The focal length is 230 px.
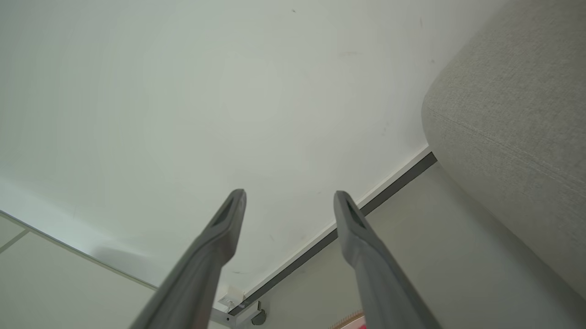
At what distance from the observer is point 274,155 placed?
2.280 feet

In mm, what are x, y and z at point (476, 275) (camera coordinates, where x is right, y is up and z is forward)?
(388, -199, 450)

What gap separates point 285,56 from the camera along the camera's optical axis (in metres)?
0.56

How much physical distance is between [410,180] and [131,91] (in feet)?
2.86

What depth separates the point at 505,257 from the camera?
42.6 centimetres

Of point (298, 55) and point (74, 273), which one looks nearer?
point (298, 55)

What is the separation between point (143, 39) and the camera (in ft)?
1.76

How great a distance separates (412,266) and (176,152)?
0.75 m

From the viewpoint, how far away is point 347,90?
594mm

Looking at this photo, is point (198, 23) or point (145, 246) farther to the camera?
point (145, 246)

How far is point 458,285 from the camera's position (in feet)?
1.53

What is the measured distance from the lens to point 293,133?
0.66m

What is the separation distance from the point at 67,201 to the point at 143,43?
676 mm

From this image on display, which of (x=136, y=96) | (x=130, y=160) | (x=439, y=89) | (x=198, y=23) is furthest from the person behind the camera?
(x=130, y=160)

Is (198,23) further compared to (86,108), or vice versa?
(86,108)

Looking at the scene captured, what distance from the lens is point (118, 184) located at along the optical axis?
0.76 metres

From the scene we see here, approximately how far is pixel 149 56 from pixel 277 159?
42.5 cm

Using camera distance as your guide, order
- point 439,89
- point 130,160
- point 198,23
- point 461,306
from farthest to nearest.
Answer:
point 130,160
point 198,23
point 461,306
point 439,89

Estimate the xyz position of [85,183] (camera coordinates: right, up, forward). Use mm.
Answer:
(-712, -7, 760)

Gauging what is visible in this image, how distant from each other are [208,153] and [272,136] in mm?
206

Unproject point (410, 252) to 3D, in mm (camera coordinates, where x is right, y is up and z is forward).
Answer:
(325, -195, 600)

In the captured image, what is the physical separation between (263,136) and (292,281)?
24.88 inches

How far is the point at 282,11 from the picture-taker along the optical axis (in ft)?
1.66
